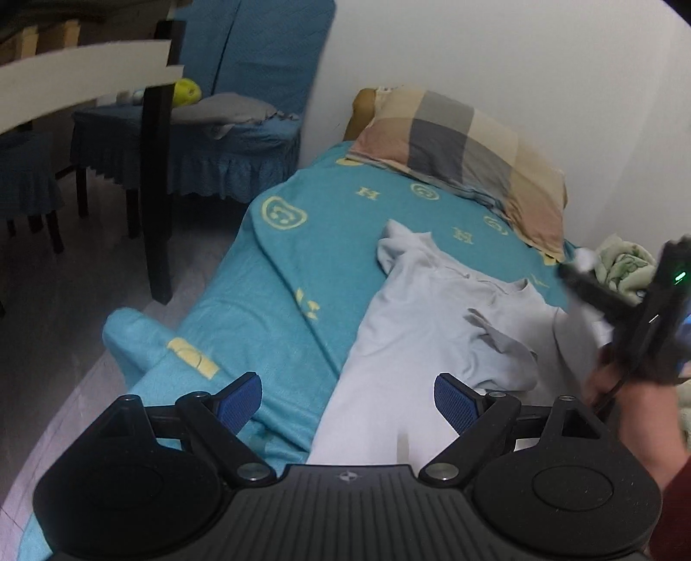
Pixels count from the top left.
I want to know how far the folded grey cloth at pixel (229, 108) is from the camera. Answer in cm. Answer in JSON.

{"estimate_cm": 76.7}

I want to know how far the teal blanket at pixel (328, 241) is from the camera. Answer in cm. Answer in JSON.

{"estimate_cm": 44.4}

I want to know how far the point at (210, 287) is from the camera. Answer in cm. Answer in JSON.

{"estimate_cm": 35.3}

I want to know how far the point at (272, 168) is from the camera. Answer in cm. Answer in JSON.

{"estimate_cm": 82.5}

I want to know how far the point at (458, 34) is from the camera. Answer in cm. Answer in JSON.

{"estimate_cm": 77.0}

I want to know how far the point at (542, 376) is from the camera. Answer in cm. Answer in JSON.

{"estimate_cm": 31.2}

